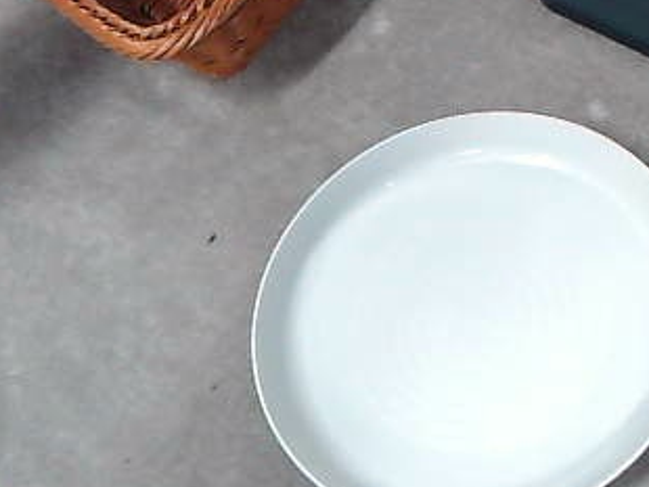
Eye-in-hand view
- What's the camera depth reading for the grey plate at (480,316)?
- 15.3 in
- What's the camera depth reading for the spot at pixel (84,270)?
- 18.9 in
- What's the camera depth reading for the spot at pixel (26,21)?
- 23.0 in
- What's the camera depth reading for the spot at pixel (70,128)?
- 20.9 in
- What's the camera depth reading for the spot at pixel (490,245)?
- 15.8 in
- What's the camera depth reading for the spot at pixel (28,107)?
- 21.6 in
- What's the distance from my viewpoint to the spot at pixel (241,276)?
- 17.5 in
